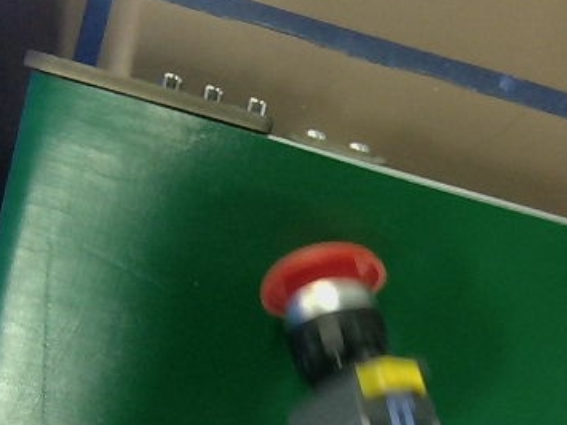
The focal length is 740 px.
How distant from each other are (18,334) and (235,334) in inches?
2.81

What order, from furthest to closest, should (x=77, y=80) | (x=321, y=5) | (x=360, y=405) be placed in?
(x=321, y=5)
(x=77, y=80)
(x=360, y=405)

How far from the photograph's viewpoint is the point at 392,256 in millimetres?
238

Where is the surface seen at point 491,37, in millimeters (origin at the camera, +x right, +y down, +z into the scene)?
(83, -70, 303)

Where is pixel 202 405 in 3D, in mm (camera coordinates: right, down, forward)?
(-27, 64, 241)

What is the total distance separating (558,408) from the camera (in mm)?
240

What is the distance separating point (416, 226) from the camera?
0.237 meters

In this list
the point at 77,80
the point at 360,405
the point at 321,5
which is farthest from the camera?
the point at 321,5

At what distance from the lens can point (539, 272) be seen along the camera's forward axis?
9.34 inches

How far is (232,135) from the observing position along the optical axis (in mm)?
236

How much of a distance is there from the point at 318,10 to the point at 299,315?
13.5cm

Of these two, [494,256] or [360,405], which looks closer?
[360,405]

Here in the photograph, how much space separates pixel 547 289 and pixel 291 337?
0.275 ft

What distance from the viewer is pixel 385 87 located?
0.304 m

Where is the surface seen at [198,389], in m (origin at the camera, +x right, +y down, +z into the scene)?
(-0.028, 0.058, 0.241)

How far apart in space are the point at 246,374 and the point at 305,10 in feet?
0.489

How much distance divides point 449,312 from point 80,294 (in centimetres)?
12.0

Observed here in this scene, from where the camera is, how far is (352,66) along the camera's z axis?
304 mm

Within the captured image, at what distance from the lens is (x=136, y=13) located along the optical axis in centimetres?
30.3

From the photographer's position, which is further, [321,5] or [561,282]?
[321,5]

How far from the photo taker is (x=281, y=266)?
0.777 feet

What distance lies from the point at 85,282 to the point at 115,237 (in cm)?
1.8

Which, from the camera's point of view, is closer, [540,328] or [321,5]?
[540,328]
